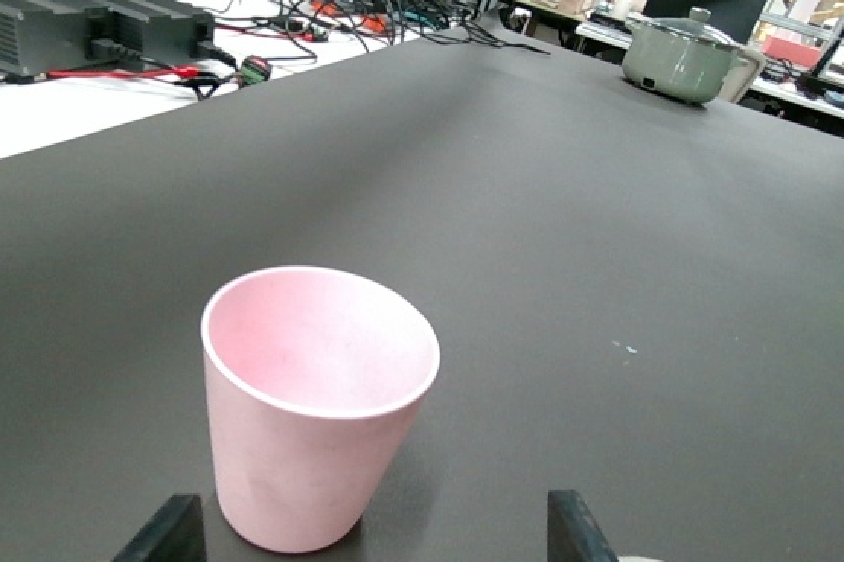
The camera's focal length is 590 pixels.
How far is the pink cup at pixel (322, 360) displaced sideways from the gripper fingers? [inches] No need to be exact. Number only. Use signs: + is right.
-1
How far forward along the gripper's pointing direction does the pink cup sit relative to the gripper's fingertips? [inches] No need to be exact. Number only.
3
